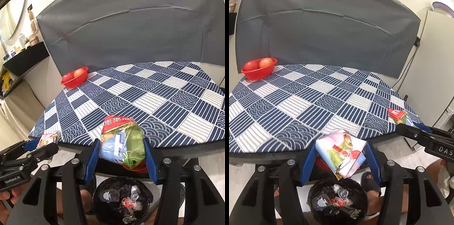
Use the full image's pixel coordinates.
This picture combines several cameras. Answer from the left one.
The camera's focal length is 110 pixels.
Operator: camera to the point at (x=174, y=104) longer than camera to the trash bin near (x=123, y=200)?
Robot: No.
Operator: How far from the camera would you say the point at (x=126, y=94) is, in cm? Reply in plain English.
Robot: The depth of the point at (x=126, y=94) is 35.5 cm.
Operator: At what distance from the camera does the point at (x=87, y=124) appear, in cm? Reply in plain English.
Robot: From the lens, the point at (x=87, y=124) is about 30.3 cm away.
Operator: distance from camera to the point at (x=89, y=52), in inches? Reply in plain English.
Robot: The range from the camera to the point at (x=89, y=52) is 21.3 in.
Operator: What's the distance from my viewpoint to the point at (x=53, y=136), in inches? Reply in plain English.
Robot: The depth of the point at (x=53, y=136) is 6.2 in.
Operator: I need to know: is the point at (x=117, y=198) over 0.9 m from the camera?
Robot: No.
